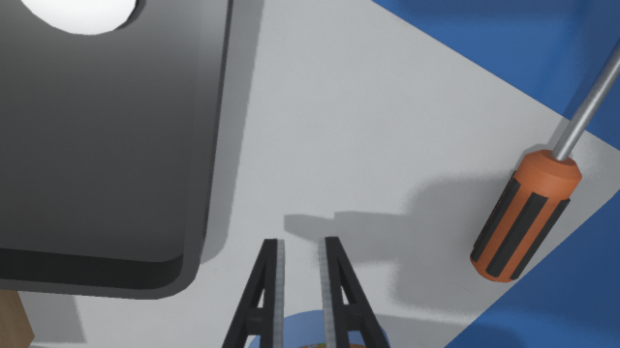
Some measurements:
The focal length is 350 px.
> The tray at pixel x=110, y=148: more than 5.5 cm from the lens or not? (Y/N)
Y
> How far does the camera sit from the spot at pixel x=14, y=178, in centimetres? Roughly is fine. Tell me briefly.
Looks like 10 cm.
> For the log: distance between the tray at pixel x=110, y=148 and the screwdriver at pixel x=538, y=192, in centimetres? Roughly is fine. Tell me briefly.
Roughly 12 cm.
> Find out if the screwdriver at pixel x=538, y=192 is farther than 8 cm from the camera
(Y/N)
Y
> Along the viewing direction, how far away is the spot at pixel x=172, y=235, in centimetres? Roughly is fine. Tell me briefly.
12 cm, roughly.
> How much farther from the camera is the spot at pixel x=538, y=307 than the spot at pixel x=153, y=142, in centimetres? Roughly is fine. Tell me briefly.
I'd say 7 cm.
